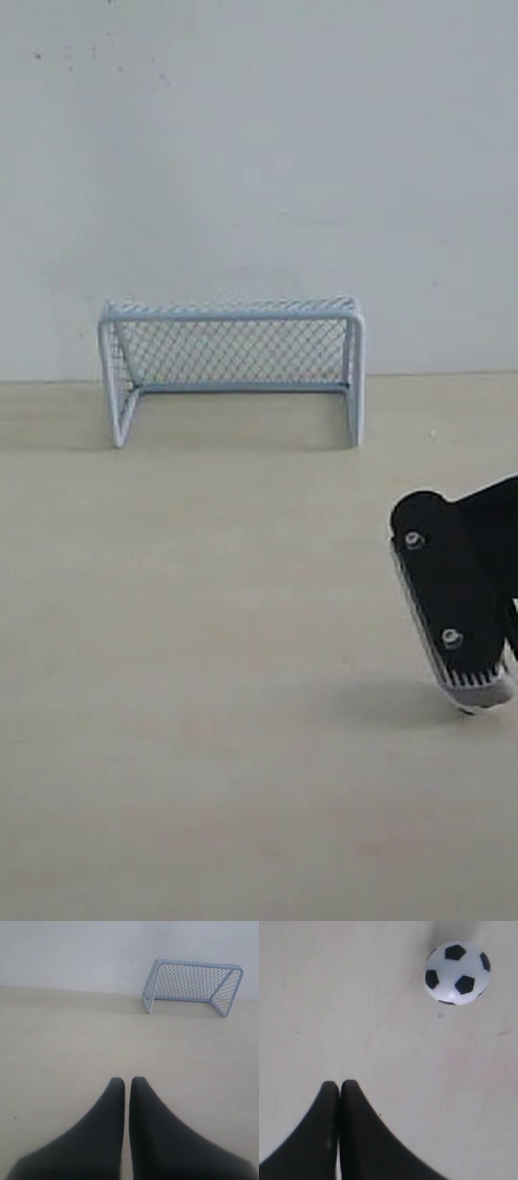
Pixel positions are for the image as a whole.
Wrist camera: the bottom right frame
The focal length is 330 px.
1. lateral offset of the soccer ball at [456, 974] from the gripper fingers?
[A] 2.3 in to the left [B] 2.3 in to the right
B
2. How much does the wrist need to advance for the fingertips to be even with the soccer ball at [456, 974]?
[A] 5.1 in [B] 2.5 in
B
